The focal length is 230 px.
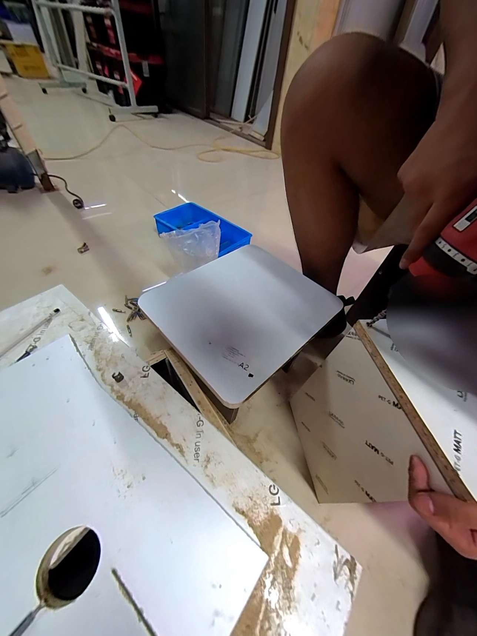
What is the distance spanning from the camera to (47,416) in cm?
27.5

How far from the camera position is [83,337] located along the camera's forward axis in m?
0.366

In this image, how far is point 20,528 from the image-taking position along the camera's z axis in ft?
0.702

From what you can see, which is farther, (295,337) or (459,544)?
(295,337)

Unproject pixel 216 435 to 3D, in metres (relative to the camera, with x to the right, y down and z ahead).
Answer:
(-0.030, 0.155, 0.299)

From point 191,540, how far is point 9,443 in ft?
0.738

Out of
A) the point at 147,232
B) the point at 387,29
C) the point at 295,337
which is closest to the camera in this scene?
the point at 295,337

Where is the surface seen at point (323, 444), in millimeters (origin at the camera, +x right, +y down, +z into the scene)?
(155, 230, 411)

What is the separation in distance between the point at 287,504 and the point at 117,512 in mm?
182

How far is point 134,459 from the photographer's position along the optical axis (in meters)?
0.258

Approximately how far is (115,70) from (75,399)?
255.3 centimetres

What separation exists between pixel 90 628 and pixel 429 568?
495mm

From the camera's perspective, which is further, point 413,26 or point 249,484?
point 413,26

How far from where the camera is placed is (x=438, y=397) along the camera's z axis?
0.818ft

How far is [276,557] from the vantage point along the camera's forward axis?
23.3cm

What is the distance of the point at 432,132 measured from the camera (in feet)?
0.773

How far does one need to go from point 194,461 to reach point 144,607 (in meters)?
0.114

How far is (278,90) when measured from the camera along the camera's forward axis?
1613mm

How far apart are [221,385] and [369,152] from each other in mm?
383

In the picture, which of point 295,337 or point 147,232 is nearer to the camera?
point 295,337

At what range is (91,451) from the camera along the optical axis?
10.21 inches

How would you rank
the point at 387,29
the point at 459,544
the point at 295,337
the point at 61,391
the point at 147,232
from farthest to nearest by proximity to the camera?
the point at 387,29, the point at 147,232, the point at 295,337, the point at 61,391, the point at 459,544

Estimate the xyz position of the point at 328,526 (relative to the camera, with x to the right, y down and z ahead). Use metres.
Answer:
(0.166, 0.384, 0.417)
